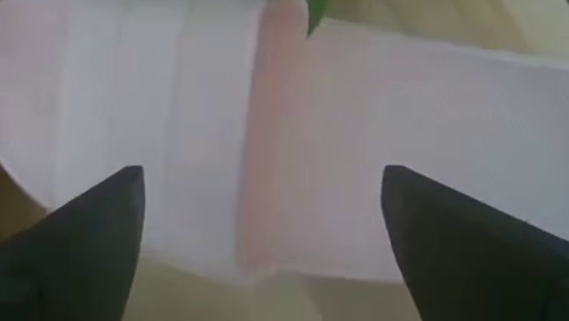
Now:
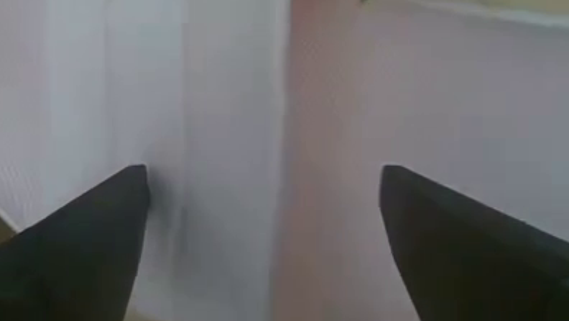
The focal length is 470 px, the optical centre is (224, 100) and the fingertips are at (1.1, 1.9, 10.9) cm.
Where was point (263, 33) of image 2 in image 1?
[238, 60]
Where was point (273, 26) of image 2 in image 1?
[245, 55]
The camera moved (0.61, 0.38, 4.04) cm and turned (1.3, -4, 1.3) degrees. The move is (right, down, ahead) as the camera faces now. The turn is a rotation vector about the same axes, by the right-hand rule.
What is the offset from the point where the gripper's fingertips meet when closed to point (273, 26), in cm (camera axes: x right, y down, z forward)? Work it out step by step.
Same point in image 1: (245, 55)
Lens distortion: small
Corrected for the turn = (245, 55) rotated by (-1.3, 4, -1.3) degrees = (277, 65)
Disparity in y = 65 - 26 = 39 px
Pixels from centre = 65 - 100 = -35 px
Depth = (focal length * move down - pixels from centre * move ahead) / disparity = (470 * 0.38 - (-35) * 4.04) / 39 = (178.6 - (-141.4)) / 39 = 320 / 39 = 8.2 cm
Right of the camera = (x - centre x) * depth / focal length = (273 - 224) * 8.2 / 470 = 0.9 cm
Down from the camera = (y - centre y) * depth / focal length = (26 - 100) * 8.2 / 470 = -1.3 cm
Offset = (right, down, depth) - fingertips = (0.9, -1.3, 8.2) - (1.1, 1.9, 10.9) = (-0.2, -3.2, -2.7) cm
Between the fingers? no
